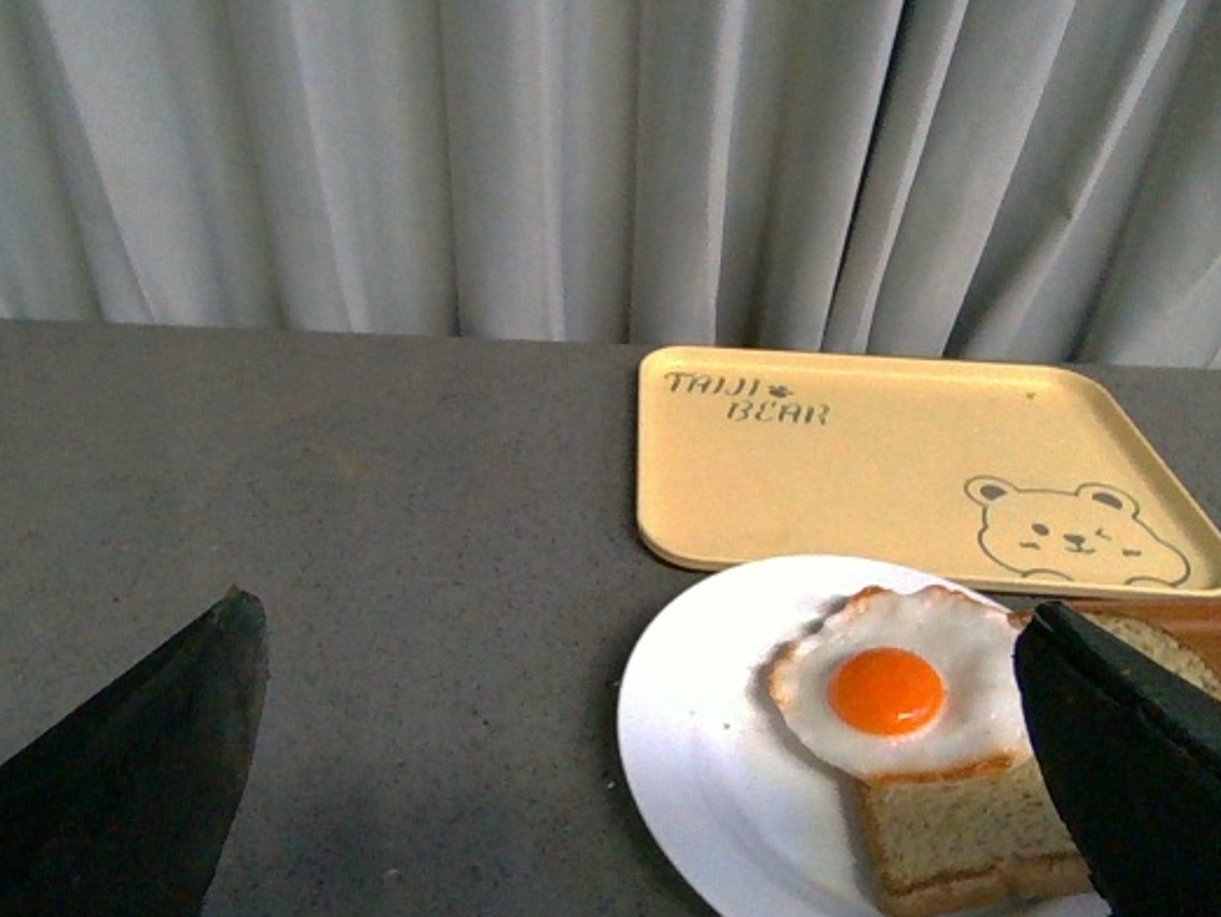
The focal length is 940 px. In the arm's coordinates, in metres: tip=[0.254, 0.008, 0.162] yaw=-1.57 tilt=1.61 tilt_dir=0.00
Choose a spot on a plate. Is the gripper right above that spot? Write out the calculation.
Plate: at (742, 808)
Going straight down, the gripper lands: below the picture
Error right in the picture ≈ 0.072 m
Error up in the picture ≈ 0.166 m
Picture right, in the arm's axes = (cos(yaw), sin(yaw)) = (cos(-1.57), sin(-1.57)) = (0.001, -1.000)
Picture up, in the arm's axes = (-sin(yaw), cos(yaw)) = (1.000, 0.001)
Move = error right · picture right + error up · picture up = 0.072 · (0.001, -1.000) + 0.166 · (1.000, 0.001) = (0.166, -0.072) m
Goal = tip + move = (0.254, 0.008) + (0.166, -0.072) = (0.420, -0.064) m
Length of the move = √(0.166² + (-0.072)²) = 0.181 m
Lined up (within 0.02 m)? 0.181 ≥ 0.02, so no
